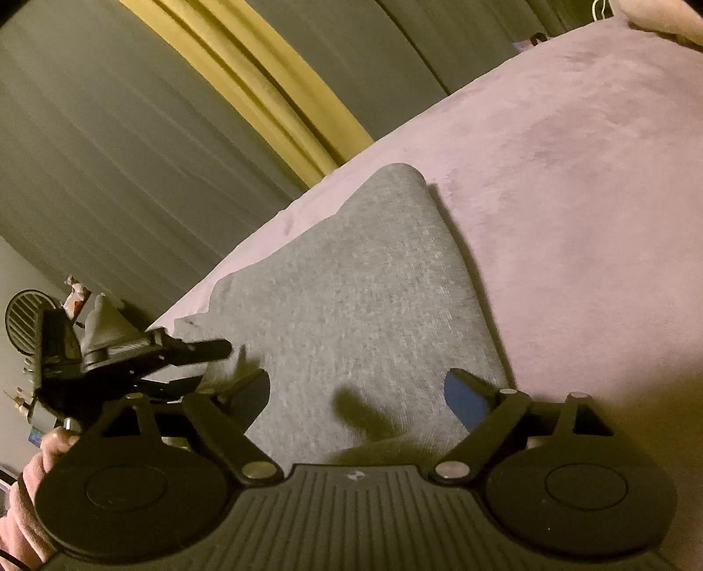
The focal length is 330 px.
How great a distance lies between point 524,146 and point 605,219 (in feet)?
0.394

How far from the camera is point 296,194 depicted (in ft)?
4.198

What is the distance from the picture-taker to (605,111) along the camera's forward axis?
19.1 cm

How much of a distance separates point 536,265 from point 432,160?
19.7cm

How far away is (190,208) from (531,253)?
1430 mm

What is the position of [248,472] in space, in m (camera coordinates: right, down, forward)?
(-0.022, 0.034, 0.056)

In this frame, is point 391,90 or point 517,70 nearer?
point 517,70

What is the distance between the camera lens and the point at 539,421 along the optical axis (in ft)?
0.253

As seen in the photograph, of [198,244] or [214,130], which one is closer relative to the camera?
[214,130]

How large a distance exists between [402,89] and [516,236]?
1067mm

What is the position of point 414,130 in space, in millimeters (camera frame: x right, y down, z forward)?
(78, -235, 405)

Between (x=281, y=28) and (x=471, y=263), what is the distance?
3.777 feet

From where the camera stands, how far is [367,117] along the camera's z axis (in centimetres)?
107.1

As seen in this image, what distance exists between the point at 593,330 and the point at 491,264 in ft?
0.273

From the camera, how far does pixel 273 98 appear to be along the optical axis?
993mm

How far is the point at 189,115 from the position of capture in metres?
0.993

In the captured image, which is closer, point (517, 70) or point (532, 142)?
point (532, 142)

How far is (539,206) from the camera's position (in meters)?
0.193

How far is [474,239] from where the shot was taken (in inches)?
8.60

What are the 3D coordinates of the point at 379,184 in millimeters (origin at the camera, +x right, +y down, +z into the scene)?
(19, -105, 286)

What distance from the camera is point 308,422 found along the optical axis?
0.211 m

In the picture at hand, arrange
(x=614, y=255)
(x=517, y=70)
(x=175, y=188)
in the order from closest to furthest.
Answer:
(x=614, y=255) < (x=517, y=70) < (x=175, y=188)

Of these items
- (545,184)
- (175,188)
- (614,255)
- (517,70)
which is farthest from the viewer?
(175,188)
